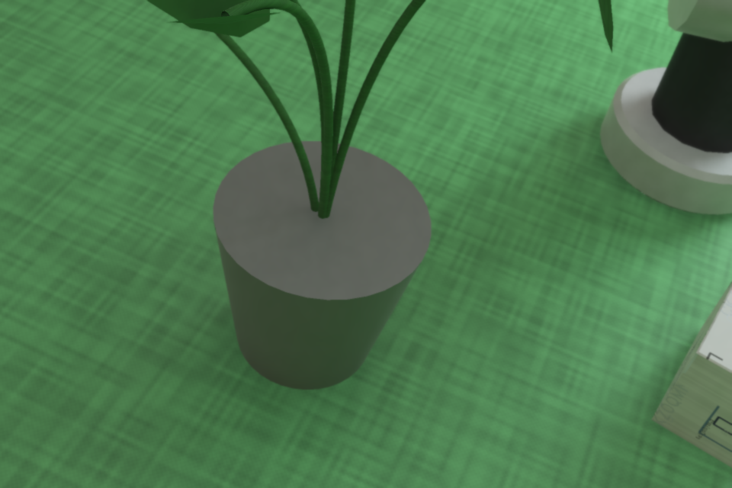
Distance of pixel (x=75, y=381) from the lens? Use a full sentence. The z-distance from the camera to pixel (x=75, y=381) is 479 millimetres.
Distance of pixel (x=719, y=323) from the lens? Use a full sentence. The z-distance from the camera to pixel (x=719, y=323) is 484 millimetres.
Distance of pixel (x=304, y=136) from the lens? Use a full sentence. The z-distance from the camera to pixel (x=304, y=136) is 626 millimetres.
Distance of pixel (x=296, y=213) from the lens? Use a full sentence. The z-distance from the camera to pixel (x=296, y=213) is 450 millimetres.
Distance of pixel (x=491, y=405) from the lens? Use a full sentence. The z-distance from the camera to pixel (x=491, y=405) is 506 millimetres.
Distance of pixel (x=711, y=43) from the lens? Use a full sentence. The z-distance from the camera to pixel (x=711, y=43) is 576 millimetres.
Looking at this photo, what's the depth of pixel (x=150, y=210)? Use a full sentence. From where the picture was taken, pixel (x=150, y=210) is about 562 millimetres away.
